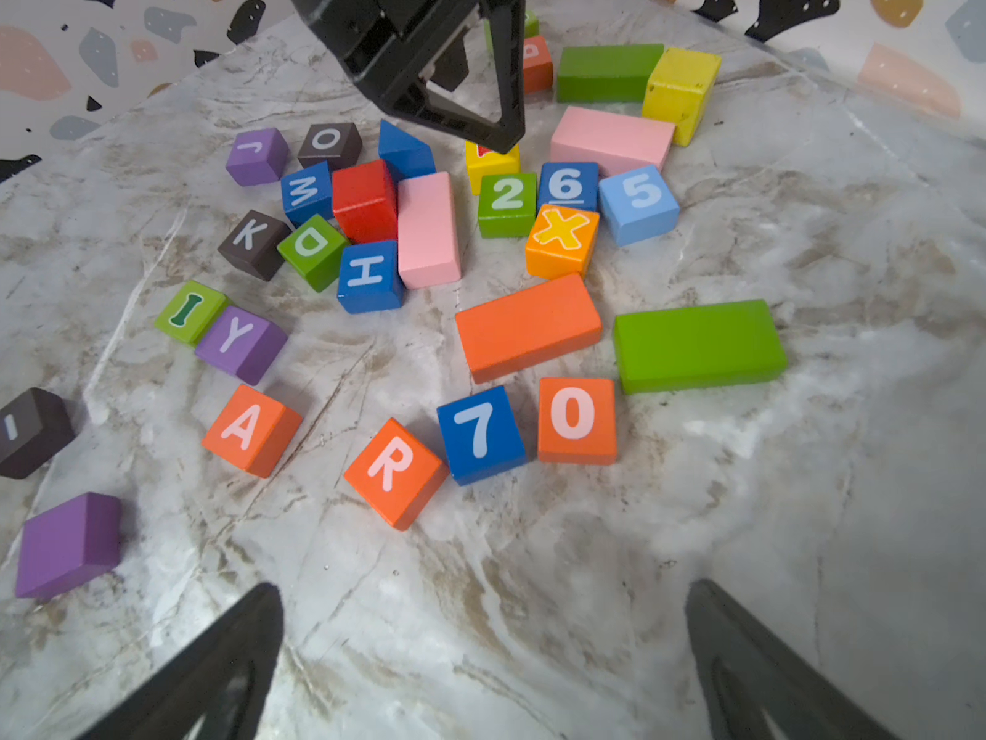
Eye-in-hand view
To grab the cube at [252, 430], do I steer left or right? Left.
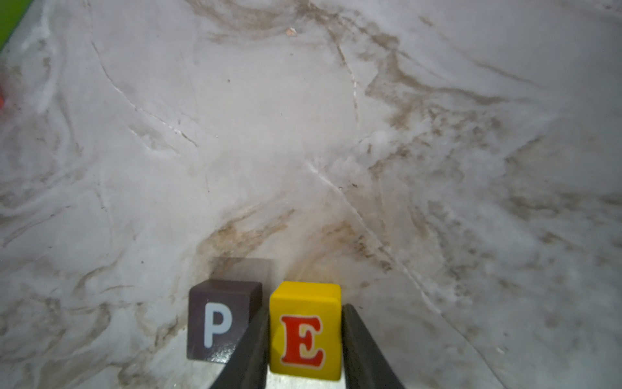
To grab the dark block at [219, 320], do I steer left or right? Left.
